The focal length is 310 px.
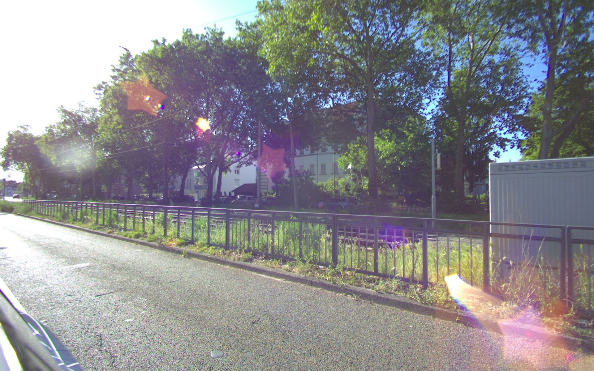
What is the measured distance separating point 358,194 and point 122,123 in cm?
2921

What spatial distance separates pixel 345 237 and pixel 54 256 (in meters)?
8.74

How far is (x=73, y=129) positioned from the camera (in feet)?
185

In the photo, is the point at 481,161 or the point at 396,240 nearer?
the point at 396,240

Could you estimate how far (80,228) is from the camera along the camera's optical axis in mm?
12123

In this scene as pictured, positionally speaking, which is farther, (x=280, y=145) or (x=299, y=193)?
(x=280, y=145)

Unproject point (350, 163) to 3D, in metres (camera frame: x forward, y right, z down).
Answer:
(44.97, 8.54, -3.00)

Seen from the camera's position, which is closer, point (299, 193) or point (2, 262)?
point (2, 262)

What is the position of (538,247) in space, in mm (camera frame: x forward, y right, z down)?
(8195, 6543, 1628)

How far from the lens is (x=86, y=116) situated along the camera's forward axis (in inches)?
2494

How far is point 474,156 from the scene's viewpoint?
45161 mm

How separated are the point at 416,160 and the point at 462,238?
101ft

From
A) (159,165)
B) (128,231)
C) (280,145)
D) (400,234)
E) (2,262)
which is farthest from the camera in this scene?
(159,165)

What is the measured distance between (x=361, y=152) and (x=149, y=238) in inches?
1354

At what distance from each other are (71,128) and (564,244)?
72732mm

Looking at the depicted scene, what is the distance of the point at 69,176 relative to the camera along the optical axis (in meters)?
77.2

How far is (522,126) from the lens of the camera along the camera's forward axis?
66.3ft

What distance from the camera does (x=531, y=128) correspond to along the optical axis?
20.6m

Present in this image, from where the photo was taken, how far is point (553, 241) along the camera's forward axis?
11.3 ft

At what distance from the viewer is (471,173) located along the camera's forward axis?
4352cm

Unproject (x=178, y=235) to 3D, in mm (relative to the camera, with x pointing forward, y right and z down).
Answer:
(8155, -2993, 1316)

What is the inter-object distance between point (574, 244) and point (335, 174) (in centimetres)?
4517

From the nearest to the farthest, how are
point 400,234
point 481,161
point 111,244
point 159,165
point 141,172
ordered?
point 111,244 → point 400,234 → point 481,161 → point 159,165 → point 141,172
